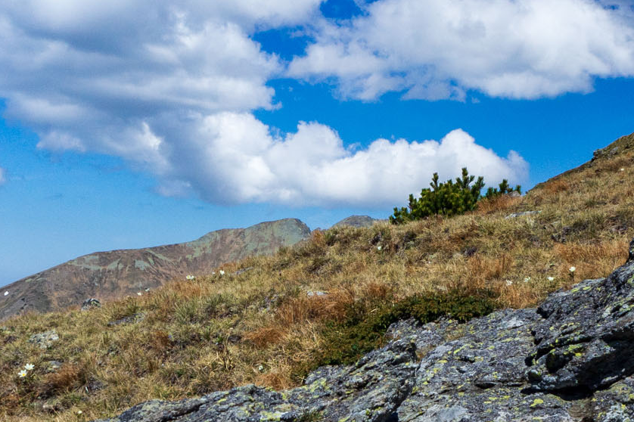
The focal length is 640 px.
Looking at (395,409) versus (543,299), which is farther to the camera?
(543,299)

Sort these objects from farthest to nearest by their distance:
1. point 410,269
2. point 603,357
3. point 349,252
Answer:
point 349,252 > point 410,269 > point 603,357

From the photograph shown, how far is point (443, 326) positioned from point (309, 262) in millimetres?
9678

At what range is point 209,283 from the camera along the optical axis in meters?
20.2

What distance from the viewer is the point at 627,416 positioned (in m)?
7.05

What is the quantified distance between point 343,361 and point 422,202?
14586mm

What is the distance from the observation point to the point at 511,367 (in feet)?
28.3

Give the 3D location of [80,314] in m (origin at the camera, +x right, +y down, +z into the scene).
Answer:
(-6.59, 3.06, 19.74)

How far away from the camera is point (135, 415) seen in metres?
7.76

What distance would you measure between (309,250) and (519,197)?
8795 mm

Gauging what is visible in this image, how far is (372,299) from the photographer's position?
1393 centimetres

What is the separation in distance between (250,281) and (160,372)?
19.3 feet

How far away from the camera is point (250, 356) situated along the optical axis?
1328 centimetres

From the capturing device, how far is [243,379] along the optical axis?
12348 mm

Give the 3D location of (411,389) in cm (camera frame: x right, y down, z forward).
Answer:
(130, 243, 841)

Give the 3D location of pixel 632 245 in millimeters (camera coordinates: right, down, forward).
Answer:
(5152, 563, 9659)

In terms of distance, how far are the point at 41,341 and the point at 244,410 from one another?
12.2 meters

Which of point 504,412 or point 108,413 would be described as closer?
point 504,412

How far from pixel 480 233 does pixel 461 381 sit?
10.2 m

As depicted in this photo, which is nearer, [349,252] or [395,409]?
[395,409]

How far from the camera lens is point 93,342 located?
16.6 m

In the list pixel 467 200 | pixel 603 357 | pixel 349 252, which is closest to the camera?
pixel 603 357

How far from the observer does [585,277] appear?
12.1m
